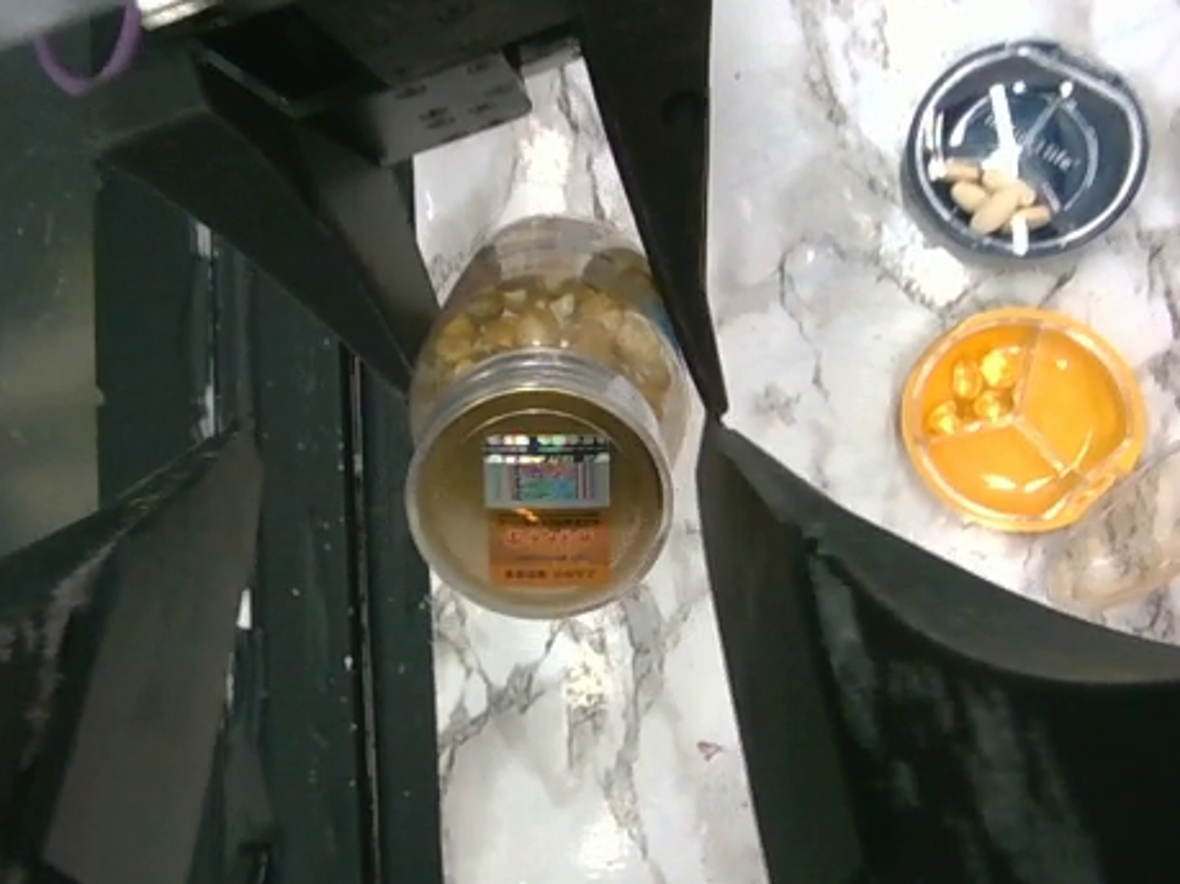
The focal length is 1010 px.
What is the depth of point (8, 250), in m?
0.484
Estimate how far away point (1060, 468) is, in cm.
33.8
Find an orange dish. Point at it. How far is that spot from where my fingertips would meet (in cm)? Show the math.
Where the fingertips would meet: at (477, 452), depth ≈ 14.9 cm
Orange dish: at (1021, 409), depth ≈ 34.4 cm
Ahead = object depth - fingertip depth = 34.4 - 14.9 = 19.5 cm
Right of the fingertips ≈ 17.9 cm
Down from the fingertips ≈ 1.2 cm
Straight-line distance = √(ahead² + right² + down²) = √(19.5² + 17.9² + 1.2²) = 26.5 cm
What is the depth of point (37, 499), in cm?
46.8
